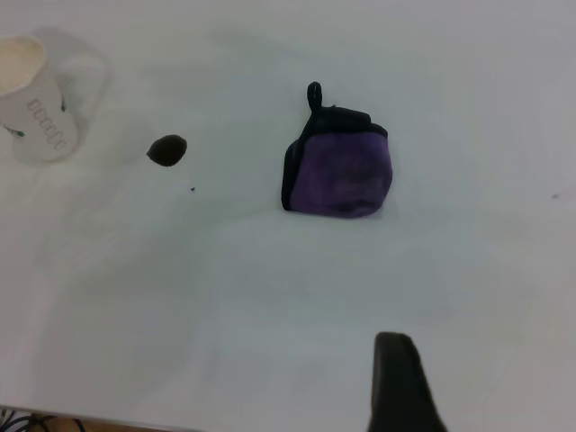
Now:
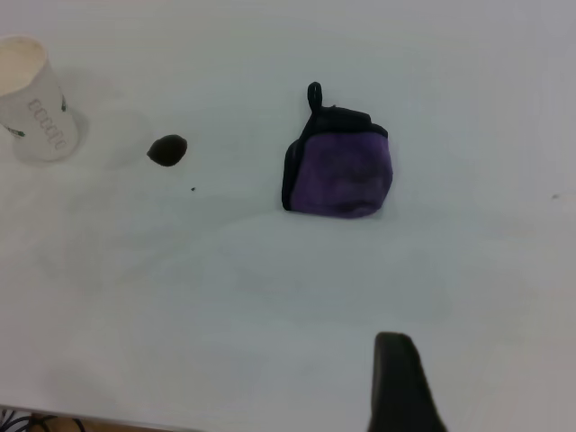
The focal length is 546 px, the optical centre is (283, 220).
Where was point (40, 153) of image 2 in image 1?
[40, 153]
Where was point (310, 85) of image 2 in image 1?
[309, 85]
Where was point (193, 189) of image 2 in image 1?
[192, 189]
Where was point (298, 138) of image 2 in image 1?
[298, 138]
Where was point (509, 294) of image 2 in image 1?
[509, 294]
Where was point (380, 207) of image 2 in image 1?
[380, 207]
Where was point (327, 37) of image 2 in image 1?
[326, 36]
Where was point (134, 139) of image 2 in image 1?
[134, 139]
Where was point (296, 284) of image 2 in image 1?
[296, 285]
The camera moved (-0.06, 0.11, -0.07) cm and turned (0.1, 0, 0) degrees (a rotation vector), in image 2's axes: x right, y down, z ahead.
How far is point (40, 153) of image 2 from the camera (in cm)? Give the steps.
Match in image 1: (40, 153)
Lens distortion: small
With the camera's turn undone = (40, 153) rotated by (-0.1, 0, 0) degrees = (40, 154)
Shift in y = 154 − 153 = 1 px, too small to triangulate
Depth ≈ 61.5 cm
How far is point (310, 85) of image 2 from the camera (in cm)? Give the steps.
Match in image 1: (309, 85)
Lens distortion: small
With the camera's turn undone = (309, 85) rotated by (-0.1, 0, 0) degrees = (309, 86)
Shift in x = 309 − 310 = -1 px, too small to triangulate
Depth ≈ 64.0 cm
